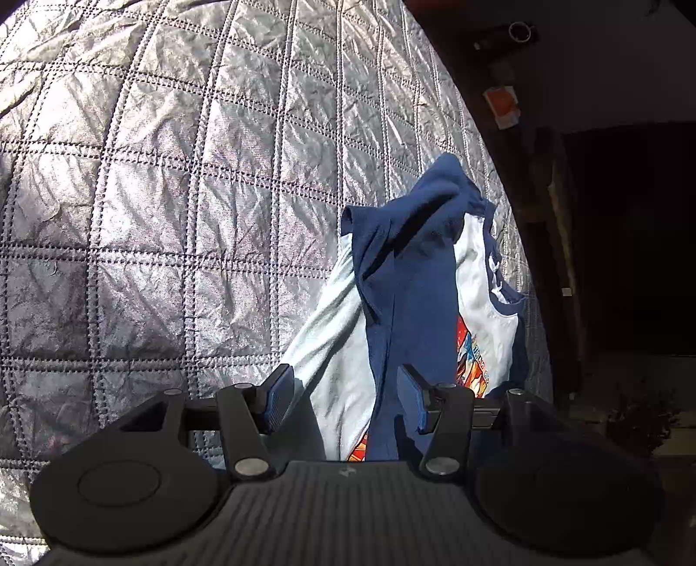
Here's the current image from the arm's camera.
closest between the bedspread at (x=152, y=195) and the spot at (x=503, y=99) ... The bedspread at (x=152, y=195)
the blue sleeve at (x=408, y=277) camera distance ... 25.4 cm
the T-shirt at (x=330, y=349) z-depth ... 20.5 cm
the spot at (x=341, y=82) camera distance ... 22.1 cm
